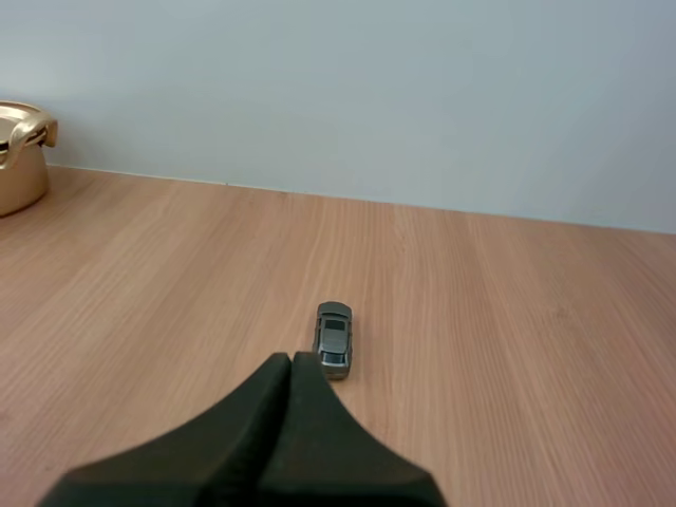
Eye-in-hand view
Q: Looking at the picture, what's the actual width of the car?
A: Approx. 2.5 centimeters.
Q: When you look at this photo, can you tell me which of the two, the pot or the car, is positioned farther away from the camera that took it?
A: The pot.
